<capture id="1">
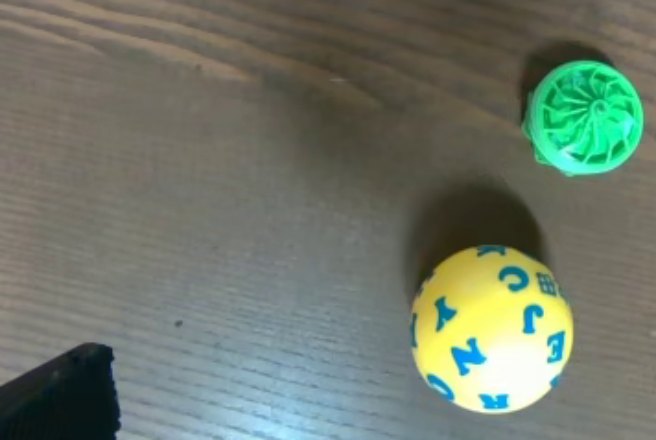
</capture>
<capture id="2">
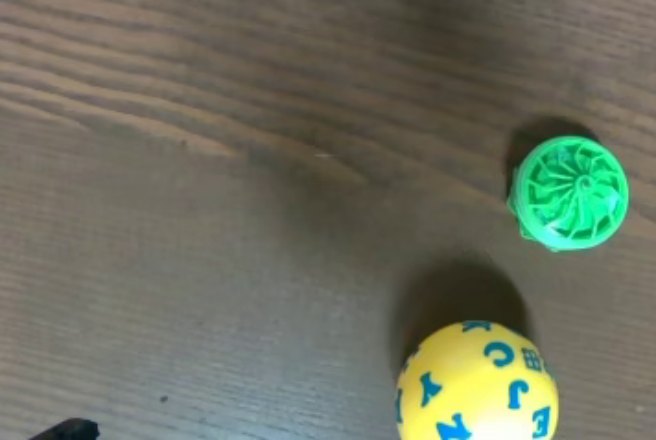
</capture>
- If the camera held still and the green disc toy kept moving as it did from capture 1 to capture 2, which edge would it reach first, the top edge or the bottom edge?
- The bottom edge
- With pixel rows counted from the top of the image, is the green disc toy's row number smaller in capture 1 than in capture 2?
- Yes
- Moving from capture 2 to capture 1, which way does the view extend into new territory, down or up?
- Down
